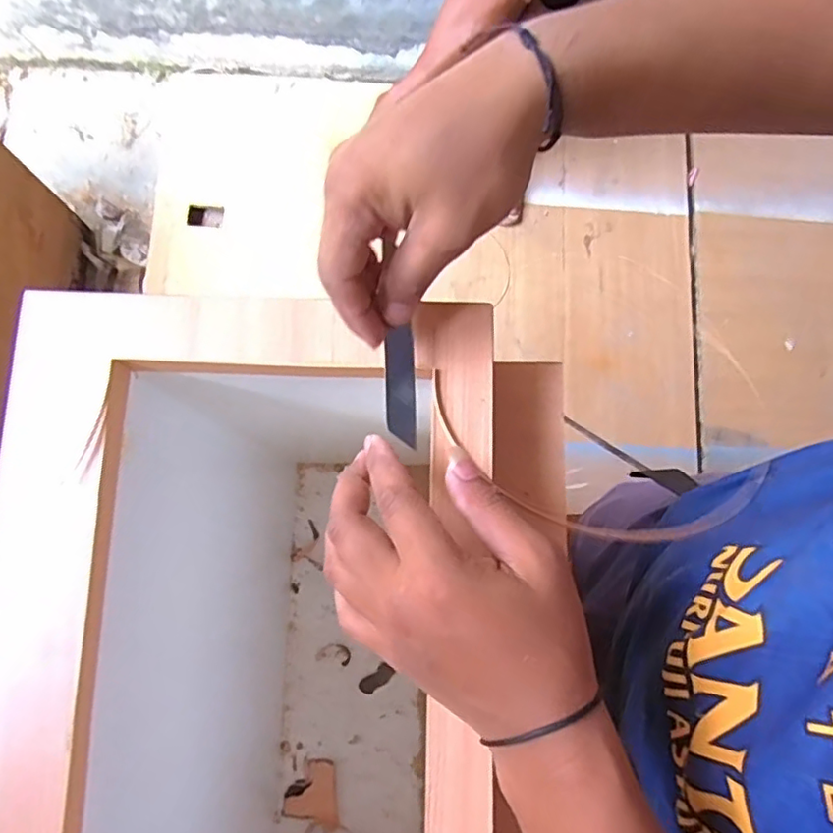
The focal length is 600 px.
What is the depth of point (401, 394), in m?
0.290
